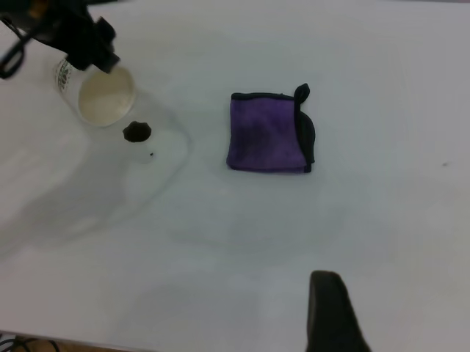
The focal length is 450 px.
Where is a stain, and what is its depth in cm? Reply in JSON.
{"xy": [137, 132], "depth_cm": 61.0}
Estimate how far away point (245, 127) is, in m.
0.59
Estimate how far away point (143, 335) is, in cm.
47.1
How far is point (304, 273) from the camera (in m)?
0.49
